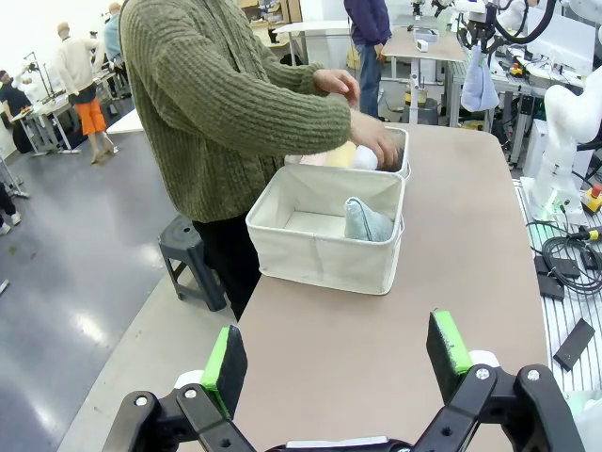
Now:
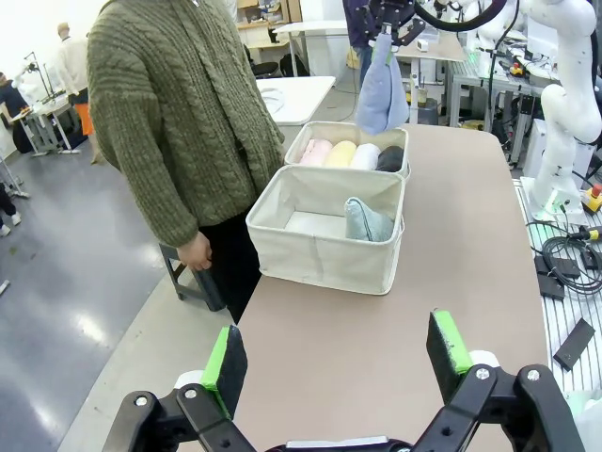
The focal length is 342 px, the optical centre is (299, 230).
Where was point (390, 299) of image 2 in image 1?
[390, 299]
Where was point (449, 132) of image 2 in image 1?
[448, 132]
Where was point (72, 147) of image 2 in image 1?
[72, 147]
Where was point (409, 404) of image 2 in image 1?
[409, 404]
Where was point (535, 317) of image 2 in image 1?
[535, 318]
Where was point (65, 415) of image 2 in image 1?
[65, 415]
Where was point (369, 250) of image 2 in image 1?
[369, 249]
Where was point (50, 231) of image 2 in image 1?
[50, 230]
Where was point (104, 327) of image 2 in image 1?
[104, 327]
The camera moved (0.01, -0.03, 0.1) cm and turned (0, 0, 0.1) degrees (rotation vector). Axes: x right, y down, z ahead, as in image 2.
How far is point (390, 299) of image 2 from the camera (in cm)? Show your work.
Match in image 1: (390, 299)
Lens distortion: small
Corrected for the turn = (390, 299) rotated by (0, 0, -0.1) degrees = (390, 299)
Disparity in x = 390 − 390 = 0 px, too small to triangulate
Depth by eye ≈ 63.0 cm
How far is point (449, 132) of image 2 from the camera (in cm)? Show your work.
Match in image 1: (448, 132)
Lens distortion: too large to triangulate
Depth by eye ≈ 107.4 cm
